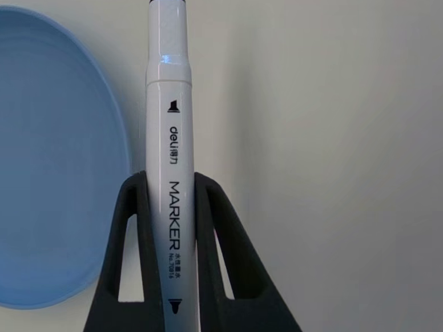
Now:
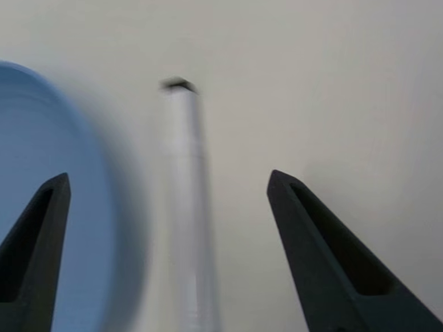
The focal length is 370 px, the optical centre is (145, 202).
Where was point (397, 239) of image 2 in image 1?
[351, 154]
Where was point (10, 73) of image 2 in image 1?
[18, 15]
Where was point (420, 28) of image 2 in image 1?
out of view
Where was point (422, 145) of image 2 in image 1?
[374, 79]
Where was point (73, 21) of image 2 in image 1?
out of view
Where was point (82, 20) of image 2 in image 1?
out of view
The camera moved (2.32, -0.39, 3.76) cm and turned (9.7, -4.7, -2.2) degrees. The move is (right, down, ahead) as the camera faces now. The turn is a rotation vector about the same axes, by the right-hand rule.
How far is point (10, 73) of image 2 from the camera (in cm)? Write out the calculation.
Same point in image 1: (18, 15)
Lens distortion: small
Without the rotation = (18, 15) rotated by (-9.7, 4.7, 2.2) degrees = (64, 88)
Parallax in x = 64 - 10 = 54 px
Pixels from centre = 64 - 145 = -81 px
Depth = (focal length * move right - pixels from centre * move ahead) / parallax = (370 * 2.32 - (-81) * 3.76) / 54 = (858.4 - (-304.56)) / 54 = 1162.96 / 54 = 21.5 cm
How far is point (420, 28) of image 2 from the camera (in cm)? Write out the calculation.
Same point in image 1: out of view, so can't triangulate
Depth: about 13.9 cm
